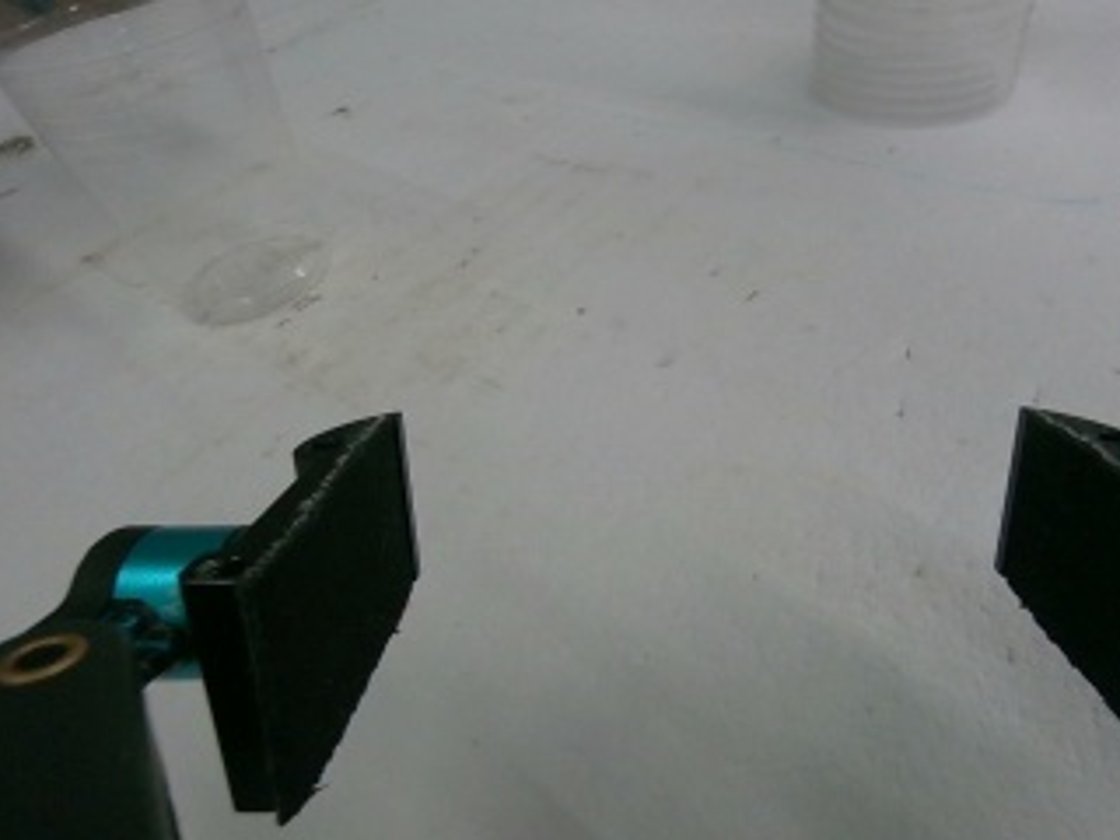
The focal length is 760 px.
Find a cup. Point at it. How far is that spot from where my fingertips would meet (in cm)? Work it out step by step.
Where the fingertips would meet: at (684, 477), depth ≈ 11.2 cm
Cup: at (918, 57), depth ≈ 23.7 cm
Forward = object depth - fingertip depth = 23.7 - 11.2 = 12.5 cm
Right of the fingertips ≈ 8.4 cm
Down from the fingertips ≈ -12.2 cm
Straight-line distance = sqrt(forward^2 + right^2 + down^2) = sqrt(12.5^2 + 8.4^2 + (-12.2)^2) = 19.4 cm
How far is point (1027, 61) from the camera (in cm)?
27.4
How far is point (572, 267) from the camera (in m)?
0.213
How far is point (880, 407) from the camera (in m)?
0.162
